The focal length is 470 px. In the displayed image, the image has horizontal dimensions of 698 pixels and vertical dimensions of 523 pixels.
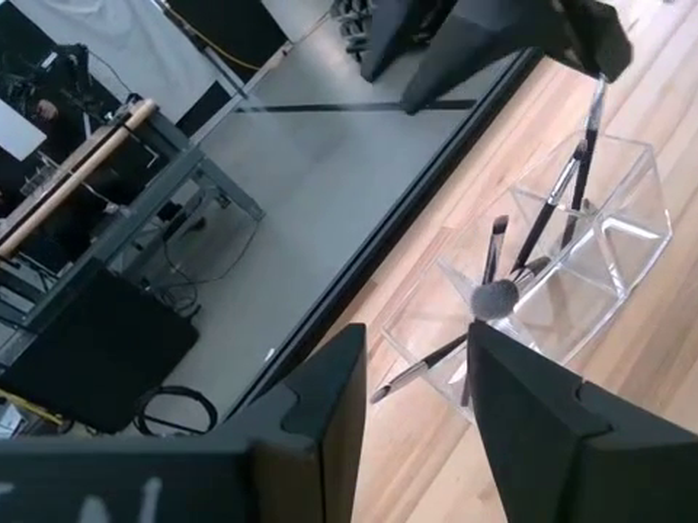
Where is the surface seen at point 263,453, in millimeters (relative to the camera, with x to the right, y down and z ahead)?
(-7, 17, 41)

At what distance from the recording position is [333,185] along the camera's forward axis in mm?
2561

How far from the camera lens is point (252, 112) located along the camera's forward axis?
4329mm

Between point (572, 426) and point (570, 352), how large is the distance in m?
0.258

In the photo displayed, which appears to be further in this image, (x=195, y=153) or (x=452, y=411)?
(x=195, y=153)

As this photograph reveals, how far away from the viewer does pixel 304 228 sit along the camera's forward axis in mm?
2442

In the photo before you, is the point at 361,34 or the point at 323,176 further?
the point at 361,34

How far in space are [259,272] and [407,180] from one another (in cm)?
87.9

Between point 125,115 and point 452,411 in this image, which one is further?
point 125,115

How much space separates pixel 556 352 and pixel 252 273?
2.265 metres

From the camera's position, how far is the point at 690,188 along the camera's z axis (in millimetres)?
312

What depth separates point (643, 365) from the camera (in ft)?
0.847

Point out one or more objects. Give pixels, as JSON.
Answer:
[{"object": "clear container", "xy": [562, 262]}]

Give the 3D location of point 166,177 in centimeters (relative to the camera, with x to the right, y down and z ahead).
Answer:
(-90.7, -41.7, 240.0)

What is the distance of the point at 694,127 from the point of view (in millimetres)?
340

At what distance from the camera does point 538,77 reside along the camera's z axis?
502 mm

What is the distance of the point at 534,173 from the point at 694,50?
0.564 ft

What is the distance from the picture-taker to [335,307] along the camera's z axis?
44.9cm
